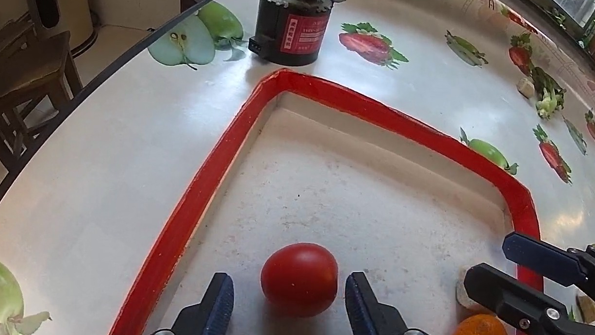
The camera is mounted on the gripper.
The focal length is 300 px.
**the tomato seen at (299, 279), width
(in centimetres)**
3.2 centimetres

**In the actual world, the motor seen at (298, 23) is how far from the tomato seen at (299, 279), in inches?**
7.1 inches

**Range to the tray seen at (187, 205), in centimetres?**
12.1 centimetres

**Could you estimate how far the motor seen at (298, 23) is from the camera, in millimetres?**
192 millimetres

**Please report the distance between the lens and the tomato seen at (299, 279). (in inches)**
4.4 inches

